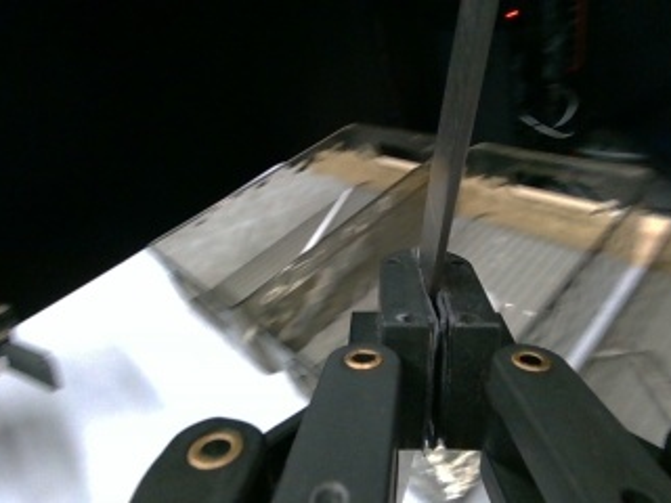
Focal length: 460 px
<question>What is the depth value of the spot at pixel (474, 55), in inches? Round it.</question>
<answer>approx. 3 in</answer>
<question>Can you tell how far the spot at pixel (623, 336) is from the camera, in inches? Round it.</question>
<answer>approx. 11 in</answer>
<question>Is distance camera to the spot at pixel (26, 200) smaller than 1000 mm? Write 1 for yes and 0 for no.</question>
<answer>1</answer>
